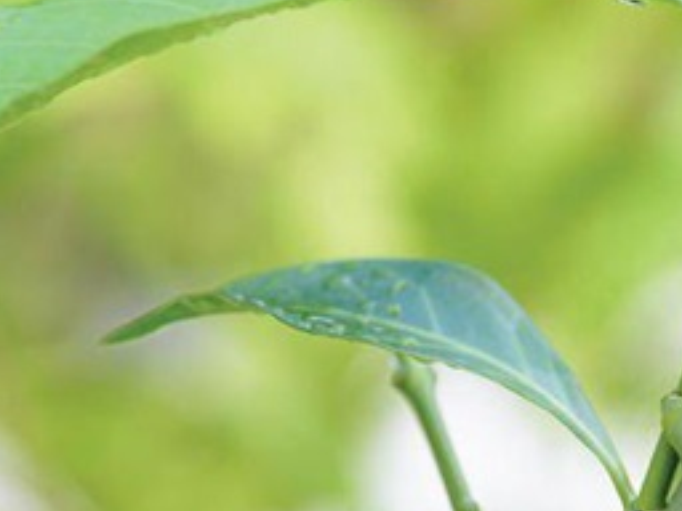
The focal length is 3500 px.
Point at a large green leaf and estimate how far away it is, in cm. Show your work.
Pixel: (414, 328)
Edges: (147, 312), (611, 440)
Apparent span = sqrt((611 - 147)**2 + (440 - 312)**2) = 481 px
Actual span ~ 4.2 cm
Distance = focal length * actual span / apparent span = 3500 * 4.2 / 481 = 30.6 cm
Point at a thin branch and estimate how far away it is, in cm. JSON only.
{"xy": [459, 493], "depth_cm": 28.0}
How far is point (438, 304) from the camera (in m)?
0.30
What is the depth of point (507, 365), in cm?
30.2
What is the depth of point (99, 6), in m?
0.26
